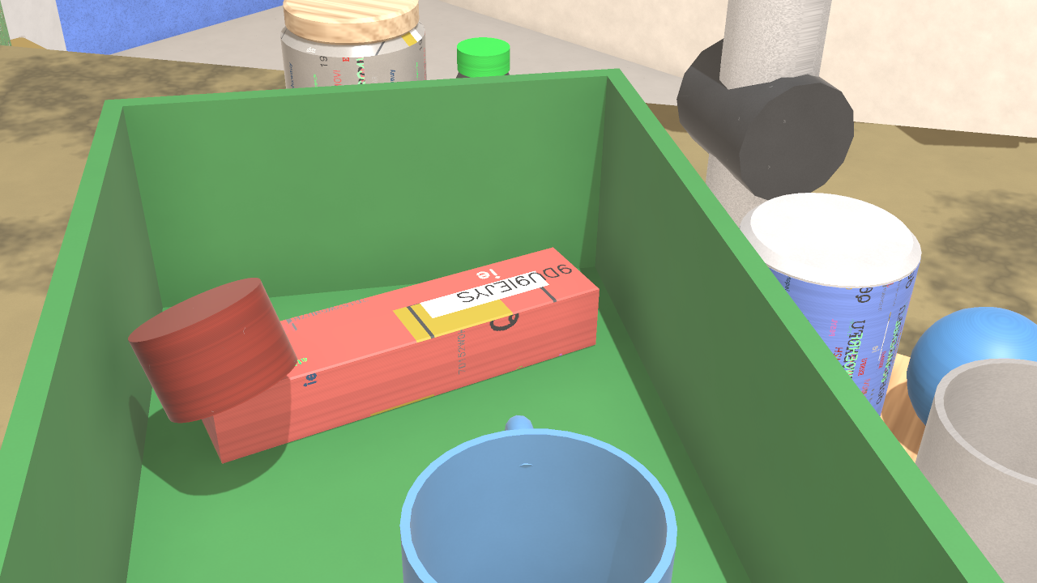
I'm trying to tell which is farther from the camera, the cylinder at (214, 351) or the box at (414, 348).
the box
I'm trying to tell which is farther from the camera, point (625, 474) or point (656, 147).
point (656, 147)
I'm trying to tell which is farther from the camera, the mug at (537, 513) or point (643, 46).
point (643, 46)
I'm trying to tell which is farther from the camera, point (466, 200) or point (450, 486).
point (466, 200)
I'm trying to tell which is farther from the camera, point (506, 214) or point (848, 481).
point (506, 214)
